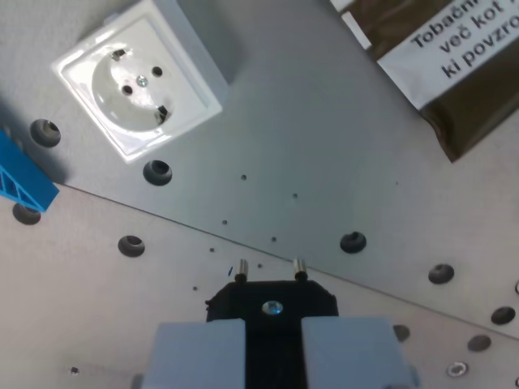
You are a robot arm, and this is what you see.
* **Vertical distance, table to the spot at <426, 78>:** 1.5 cm
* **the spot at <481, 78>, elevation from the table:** 2.3 cm
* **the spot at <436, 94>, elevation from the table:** 1.9 cm
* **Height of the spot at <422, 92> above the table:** 1.6 cm
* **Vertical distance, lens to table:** 28.5 cm
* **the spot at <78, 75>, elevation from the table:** 5.1 cm
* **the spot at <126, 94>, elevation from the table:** 3.3 cm
